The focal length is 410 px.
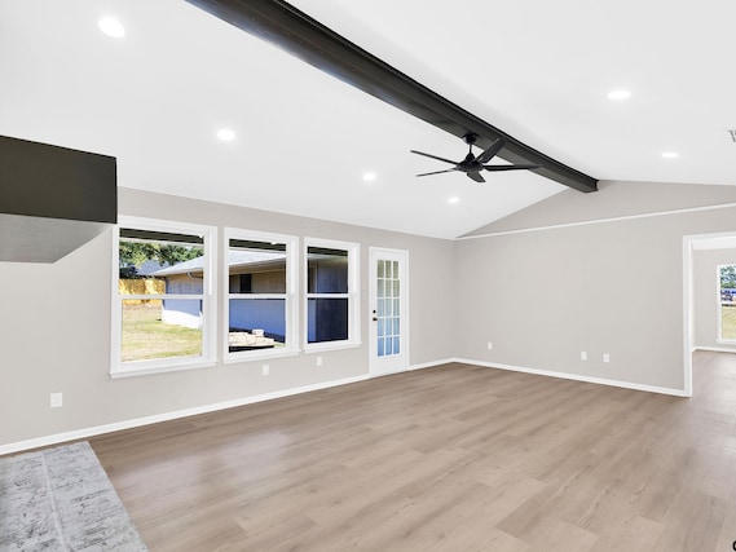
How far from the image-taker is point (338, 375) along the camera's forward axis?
621cm

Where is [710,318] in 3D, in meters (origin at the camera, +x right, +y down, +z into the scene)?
(7.92, 0.99, 9.17)

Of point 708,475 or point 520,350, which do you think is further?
point 520,350

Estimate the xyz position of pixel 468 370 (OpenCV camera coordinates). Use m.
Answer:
(1.78, 1.67, 7.16)

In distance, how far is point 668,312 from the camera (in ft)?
18.0

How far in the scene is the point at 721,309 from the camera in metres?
9.08

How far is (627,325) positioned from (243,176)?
5642 mm

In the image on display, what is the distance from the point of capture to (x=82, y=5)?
2.33 m

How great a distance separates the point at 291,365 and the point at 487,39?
14.8ft

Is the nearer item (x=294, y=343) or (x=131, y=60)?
(x=131, y=60)

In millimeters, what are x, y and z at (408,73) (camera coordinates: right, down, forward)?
(312, -1567, 3151)

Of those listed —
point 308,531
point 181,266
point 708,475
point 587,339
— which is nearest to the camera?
point 308,531

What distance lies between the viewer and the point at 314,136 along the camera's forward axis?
3.99m

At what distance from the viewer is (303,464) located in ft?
11.0

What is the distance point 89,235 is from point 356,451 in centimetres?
279

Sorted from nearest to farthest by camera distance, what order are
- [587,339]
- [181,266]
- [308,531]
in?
[308,531] < [181,266] < [587,339]

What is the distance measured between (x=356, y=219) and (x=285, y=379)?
2579 mm

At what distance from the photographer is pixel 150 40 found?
2619 mm

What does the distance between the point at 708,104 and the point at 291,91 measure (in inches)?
120

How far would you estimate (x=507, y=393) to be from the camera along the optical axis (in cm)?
554

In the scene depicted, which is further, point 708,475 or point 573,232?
point 573,232

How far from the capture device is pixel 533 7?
6.73 ft

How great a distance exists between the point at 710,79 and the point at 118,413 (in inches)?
221
